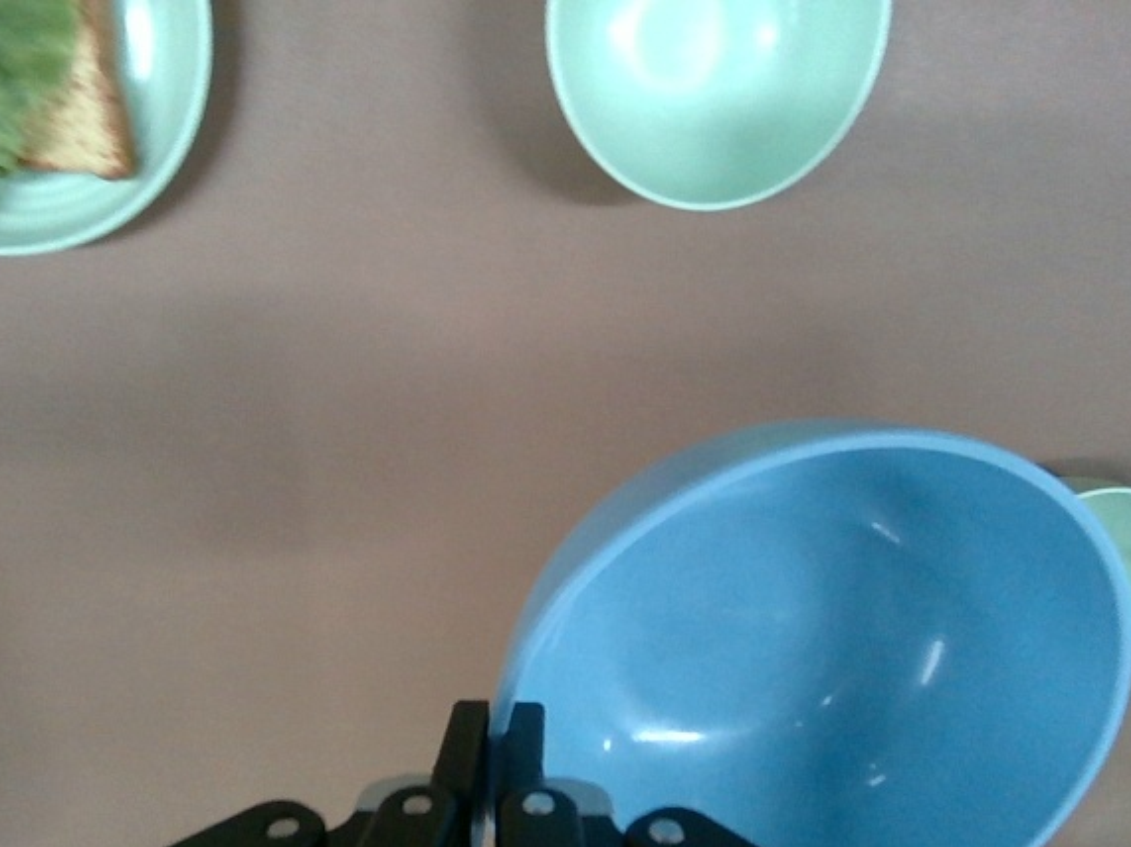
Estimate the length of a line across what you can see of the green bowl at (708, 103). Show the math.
Actual size ≈ 12.5 cm
Edge pixels: (561, 104), (862, 104)
Apparent size = 862 − 561 = 301 px
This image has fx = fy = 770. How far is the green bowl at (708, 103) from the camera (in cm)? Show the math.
Distance from the camera = focal length × actual size / apparent size = 770 × 12.5 / 301 = 32.0 cm
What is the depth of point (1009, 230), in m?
0.40
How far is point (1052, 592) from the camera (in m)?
0.16
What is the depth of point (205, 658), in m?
0.46
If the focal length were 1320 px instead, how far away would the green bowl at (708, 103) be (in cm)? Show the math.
Distance from the camera = focal length × actual size / apparent size = 1320 × 12.5 / 301 = 54.8 cm
